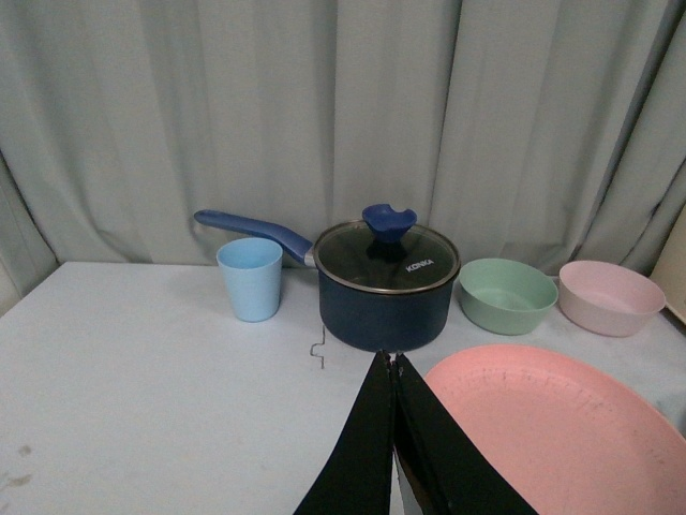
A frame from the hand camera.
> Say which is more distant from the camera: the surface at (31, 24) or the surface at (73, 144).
the surface at (73, 144)
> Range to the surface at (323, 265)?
0.478 m
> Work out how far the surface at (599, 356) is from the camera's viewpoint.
0.499 m
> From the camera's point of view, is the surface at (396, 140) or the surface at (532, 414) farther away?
the surface at (396, 140)
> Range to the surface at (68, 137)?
0.521 m
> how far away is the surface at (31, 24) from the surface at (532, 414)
0.651 m
